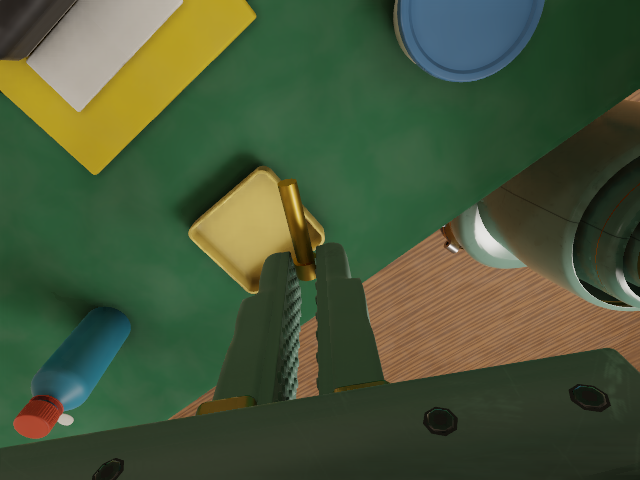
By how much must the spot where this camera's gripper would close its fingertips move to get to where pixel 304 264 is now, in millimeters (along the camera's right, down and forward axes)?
(-1, -2, -6)

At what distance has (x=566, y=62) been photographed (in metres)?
0.294

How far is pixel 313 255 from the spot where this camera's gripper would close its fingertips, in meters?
0.008

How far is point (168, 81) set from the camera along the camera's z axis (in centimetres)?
28.5

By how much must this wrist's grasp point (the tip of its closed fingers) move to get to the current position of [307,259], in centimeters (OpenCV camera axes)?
(0.0, -0.4, -0.6)

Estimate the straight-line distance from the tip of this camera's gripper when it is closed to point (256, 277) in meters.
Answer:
0.214

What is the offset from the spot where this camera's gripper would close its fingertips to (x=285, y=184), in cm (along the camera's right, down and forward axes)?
(-0.7, -3.1, -2.0)

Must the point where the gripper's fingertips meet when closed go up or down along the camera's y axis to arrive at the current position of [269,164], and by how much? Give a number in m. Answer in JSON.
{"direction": "up", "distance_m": 0.074}

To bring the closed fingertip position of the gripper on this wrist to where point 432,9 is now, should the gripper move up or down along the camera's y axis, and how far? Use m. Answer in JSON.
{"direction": "up", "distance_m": 0.152}

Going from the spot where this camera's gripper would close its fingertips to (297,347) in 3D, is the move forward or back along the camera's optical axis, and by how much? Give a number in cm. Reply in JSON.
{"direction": "back", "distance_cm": 3.2}

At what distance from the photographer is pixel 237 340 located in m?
0.103

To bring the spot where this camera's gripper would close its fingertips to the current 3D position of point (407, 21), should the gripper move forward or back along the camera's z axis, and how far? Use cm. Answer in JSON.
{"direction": "forward", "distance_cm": 8.2}

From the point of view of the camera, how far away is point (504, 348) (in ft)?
4.508

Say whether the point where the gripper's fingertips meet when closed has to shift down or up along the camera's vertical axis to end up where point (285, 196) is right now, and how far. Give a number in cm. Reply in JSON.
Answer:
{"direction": "up", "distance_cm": 2.7}

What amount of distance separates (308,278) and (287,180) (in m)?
0.039

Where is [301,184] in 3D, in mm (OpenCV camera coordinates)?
(-16, -47, 326)

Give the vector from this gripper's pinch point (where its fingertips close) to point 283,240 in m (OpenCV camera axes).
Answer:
(-0.028, -0.011, 0.192)

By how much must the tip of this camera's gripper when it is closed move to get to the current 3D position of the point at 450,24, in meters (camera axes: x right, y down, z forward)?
(0.085, -0.145, 0.085)
